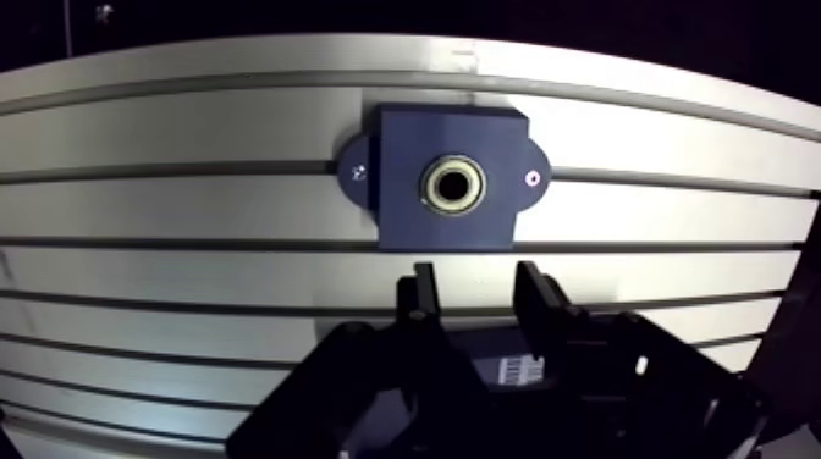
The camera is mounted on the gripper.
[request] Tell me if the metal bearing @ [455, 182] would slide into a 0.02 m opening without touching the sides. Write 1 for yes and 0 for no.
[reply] 0
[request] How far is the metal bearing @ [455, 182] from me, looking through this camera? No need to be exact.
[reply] 24 cm.
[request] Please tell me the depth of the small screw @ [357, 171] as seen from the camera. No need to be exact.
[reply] 25 cm.
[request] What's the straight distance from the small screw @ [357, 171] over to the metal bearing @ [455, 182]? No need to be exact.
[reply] 5 cm.
